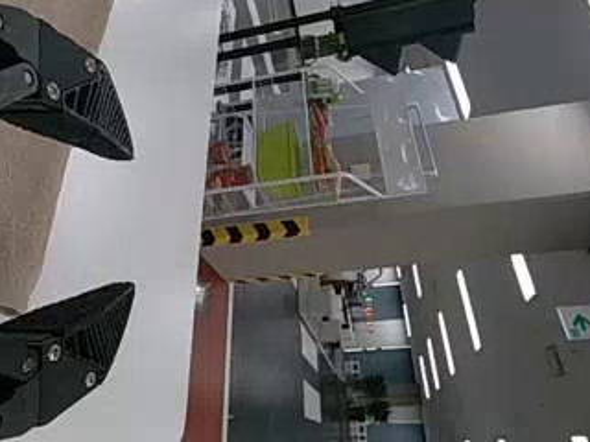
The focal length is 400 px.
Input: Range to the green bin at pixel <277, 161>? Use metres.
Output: 1.95 meters
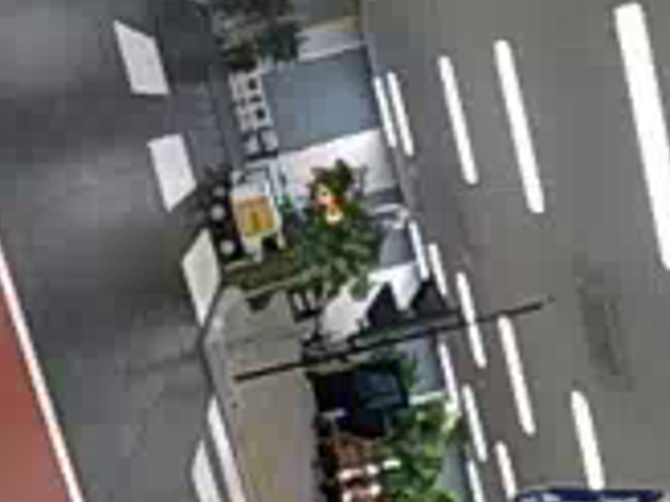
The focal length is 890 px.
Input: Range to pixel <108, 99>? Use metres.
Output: 5.75 meters
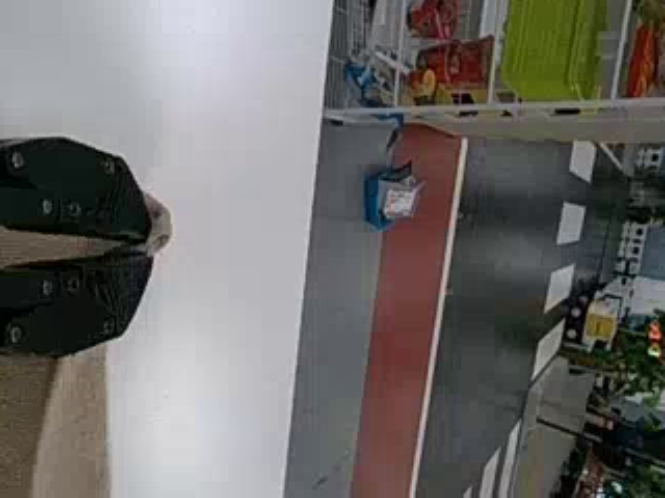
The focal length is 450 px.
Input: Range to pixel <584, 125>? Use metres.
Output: 2.00 meters
